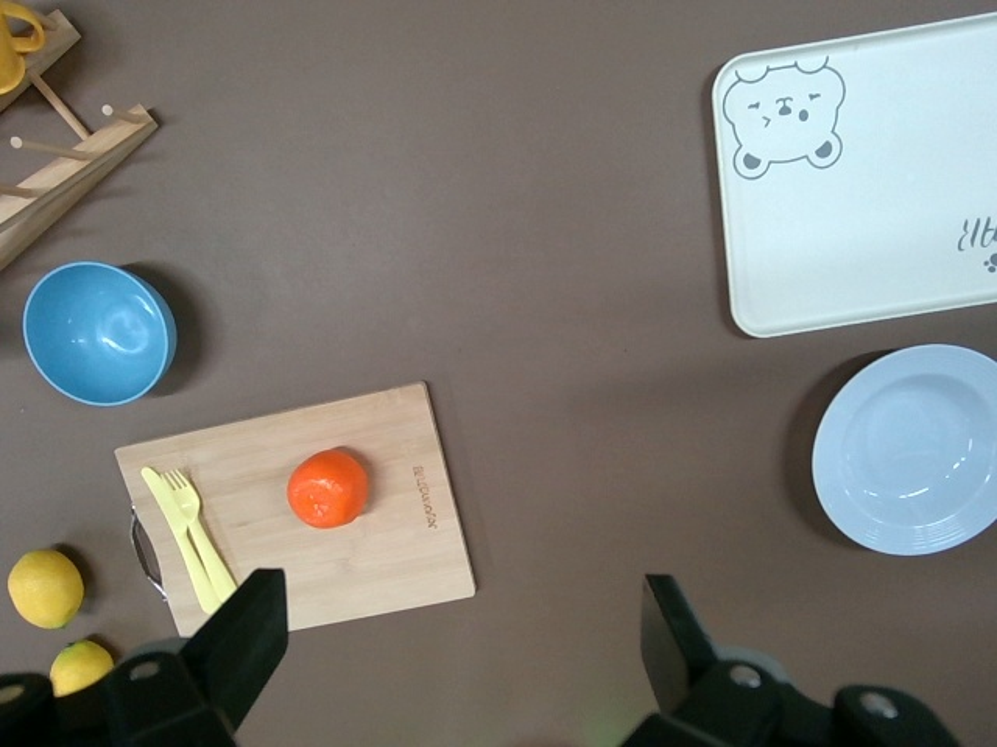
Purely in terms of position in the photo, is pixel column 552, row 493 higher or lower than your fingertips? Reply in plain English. Pixel column 552, row 493 is higher in the photo.
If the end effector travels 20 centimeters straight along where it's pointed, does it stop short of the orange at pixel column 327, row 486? Yes
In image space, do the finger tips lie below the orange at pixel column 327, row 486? Yes.
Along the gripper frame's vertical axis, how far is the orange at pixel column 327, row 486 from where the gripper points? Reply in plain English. Shift 7.1 centimeters down.
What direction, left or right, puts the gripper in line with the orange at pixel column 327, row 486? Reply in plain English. The orange at pixel column 327, row 486 lies to the gripper's left.
